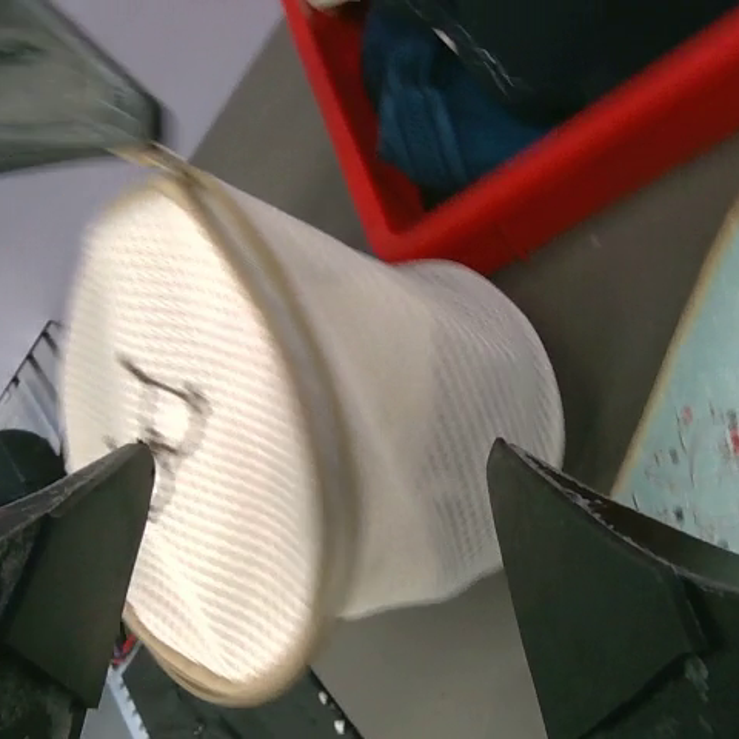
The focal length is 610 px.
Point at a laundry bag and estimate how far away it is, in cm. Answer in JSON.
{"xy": [321, 393], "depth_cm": 15.8}
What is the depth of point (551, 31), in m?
0.269
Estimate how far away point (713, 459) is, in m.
0.251
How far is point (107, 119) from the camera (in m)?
0.152
